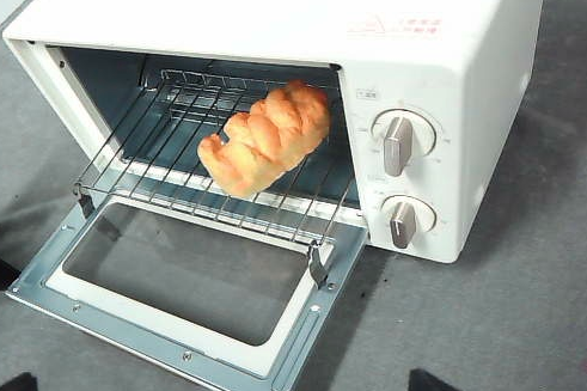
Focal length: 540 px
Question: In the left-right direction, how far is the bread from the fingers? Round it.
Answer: I'd say 3 cm right.

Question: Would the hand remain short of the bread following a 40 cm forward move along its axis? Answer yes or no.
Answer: no

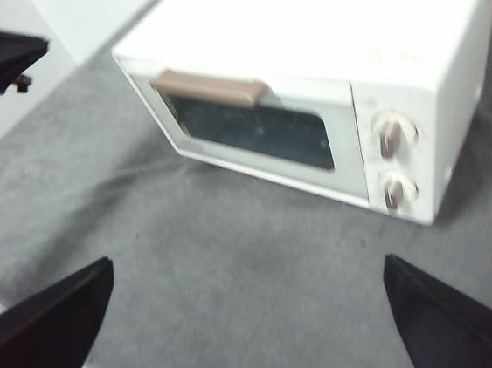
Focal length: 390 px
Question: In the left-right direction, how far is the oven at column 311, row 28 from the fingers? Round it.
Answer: I'd say 6 cm right.

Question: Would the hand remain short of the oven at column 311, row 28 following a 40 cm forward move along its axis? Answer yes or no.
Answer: no

